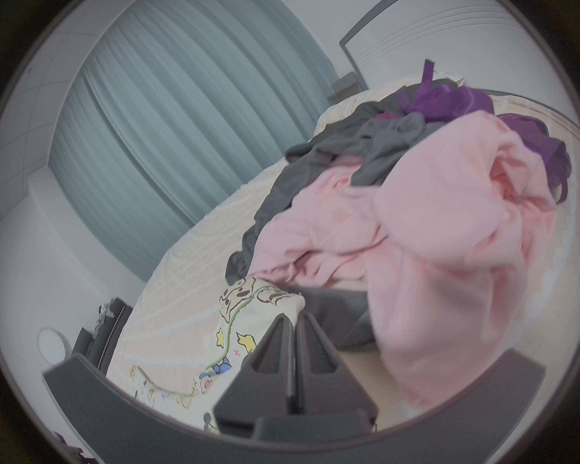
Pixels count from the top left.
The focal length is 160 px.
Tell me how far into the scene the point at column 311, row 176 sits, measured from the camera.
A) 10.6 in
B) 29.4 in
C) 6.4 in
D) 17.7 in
C

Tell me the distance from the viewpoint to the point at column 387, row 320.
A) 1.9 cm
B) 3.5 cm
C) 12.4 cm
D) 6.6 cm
D

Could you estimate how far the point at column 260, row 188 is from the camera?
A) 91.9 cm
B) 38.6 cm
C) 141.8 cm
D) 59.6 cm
D

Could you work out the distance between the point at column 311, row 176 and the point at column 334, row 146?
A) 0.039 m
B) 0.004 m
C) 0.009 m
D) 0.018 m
A

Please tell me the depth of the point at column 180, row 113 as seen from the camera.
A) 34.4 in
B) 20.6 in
A

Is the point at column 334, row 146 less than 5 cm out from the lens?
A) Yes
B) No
B

